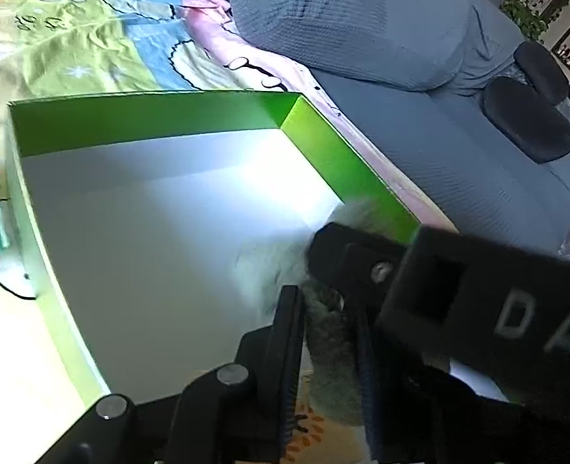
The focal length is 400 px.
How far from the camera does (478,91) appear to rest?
115.8cm

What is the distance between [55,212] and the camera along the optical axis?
18.8 centimetres

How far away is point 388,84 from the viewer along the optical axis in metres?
0.690

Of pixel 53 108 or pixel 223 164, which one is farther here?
pixel 223 164

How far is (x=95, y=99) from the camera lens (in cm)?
16.4

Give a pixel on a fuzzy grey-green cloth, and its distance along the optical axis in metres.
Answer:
(328,348), 0.106 metres

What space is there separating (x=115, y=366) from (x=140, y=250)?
67 mm

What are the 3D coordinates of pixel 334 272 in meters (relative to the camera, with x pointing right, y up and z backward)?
(0.013, -0.011, -0.103)

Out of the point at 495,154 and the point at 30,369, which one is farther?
the point at 495,154

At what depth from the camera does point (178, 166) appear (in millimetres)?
243

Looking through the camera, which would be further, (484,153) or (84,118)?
(484,153)

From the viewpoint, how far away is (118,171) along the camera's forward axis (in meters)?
0.212

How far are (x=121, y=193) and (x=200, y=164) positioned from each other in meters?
0.059

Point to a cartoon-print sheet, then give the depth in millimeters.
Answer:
(28, 34), 280 millimeters

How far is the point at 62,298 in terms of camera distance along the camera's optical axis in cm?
10.3

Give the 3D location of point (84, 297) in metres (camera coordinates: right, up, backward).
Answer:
(-0.097, -0.033, -0.172)

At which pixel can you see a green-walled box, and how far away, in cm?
(356,171), 24.7 cm

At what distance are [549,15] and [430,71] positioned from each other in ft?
12.675

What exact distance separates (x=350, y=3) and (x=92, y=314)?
0.484m

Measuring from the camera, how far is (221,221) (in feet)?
0.813
